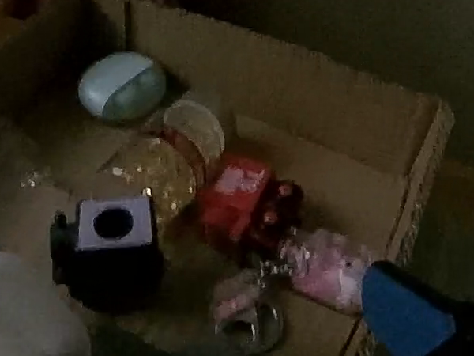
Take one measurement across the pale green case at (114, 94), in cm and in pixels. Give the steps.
True span ≈ 5.6 cm
Edges: (89, 112), (158, 64)
Apparent span = √((158 − 89)² + (112 − 64)²) = 84 px
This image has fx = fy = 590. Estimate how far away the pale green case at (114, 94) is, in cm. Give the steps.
Distance from the camera = focal length × true span ÷ apparent span = 590 × 5.6 ÷ 84 = 39.3 cm
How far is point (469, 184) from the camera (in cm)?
35.7
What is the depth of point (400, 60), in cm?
81.1
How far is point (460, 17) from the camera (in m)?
0.72
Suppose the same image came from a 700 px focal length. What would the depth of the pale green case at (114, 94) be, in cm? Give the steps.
Distance from the camera = focal length × true span ÷ apparent span = 700 × 5.6 ÷ 84 = 46.7 cm
